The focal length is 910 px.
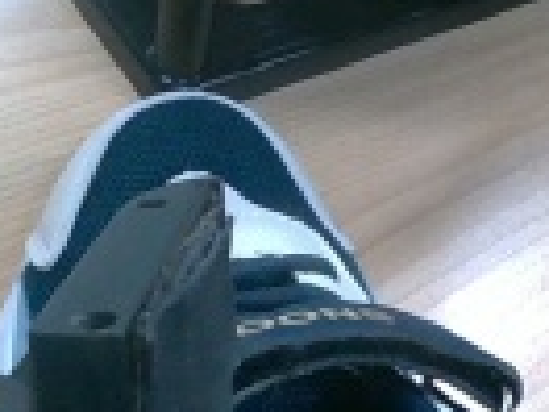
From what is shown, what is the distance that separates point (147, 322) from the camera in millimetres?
79

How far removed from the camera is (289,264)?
0.620 feet

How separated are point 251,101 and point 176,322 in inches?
8.67

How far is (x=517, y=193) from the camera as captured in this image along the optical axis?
0.299m

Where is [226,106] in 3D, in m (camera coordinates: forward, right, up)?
(0.232, -0.011, 0.025)

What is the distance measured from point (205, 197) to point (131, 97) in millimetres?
197

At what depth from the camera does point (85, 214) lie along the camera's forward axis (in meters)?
0.211

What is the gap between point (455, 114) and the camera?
0.316 m

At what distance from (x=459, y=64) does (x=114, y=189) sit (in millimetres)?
164

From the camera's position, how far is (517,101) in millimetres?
326

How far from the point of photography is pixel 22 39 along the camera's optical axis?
0.985ft

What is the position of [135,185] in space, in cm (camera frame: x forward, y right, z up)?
(21.8, -3.2, 0.5)

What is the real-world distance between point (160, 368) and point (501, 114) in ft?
0.859

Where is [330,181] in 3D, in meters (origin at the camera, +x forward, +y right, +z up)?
(0.288, 0.019, 0.008)

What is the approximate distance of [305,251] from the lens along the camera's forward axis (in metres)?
0.198

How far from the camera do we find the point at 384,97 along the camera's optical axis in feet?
1.033
